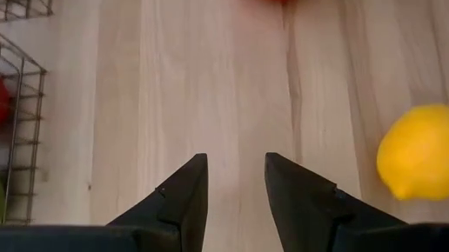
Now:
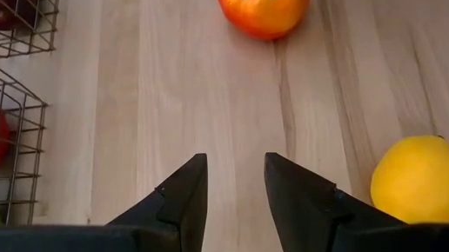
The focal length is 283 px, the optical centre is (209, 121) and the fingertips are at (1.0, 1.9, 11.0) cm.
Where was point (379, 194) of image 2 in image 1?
[386, 163]
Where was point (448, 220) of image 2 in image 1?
out of view
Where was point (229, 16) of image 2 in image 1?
out of view
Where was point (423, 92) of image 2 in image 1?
[437, 60]
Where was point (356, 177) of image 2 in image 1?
[362, 148]
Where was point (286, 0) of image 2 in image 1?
out of view
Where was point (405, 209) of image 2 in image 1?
[413, 178]
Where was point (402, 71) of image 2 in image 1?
[415, 37]
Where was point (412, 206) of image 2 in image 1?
[420, 175]
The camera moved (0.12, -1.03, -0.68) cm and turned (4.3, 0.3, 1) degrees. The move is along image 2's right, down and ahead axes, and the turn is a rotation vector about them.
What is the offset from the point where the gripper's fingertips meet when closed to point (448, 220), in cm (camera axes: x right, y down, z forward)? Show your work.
Same point in image 1: out of view, so can't triangulate
Estimated depth ≈ 17.8 cm
Right of the camera ≈ 15.3 cm
Down from the camera ≈ 6.3 cm
Offset = (right, down, depth) - fingertips = (15.3, 6.3, 17.8) - (1.0, 1.9, 11.0) = (14.3, 4.4, 6.8) cm
If I closed now, would that point be between the fingertips? no
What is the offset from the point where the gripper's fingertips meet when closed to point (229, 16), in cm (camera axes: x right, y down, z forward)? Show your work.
Same point in image 1: out of view, so can't triangulate
Estimated depth ≈ 24.4 cm
Right of the camera = (x - centre x) · depth / focal length = (229 - 209) · 24.4 / 283 = 1.7 cm
Down from the camera = (y - centre y) · depth / focal length = (16 - 121) · 24.4 / 283 = -9.1 cm
Offset = (right, down, depth) - fingertips = (1.7, -9.1, 24.4) - (1.0, 1.9, 11.0) = (0.7, -11.0, 13.4) cm
If I closed now, would that point be between the fingertips? no
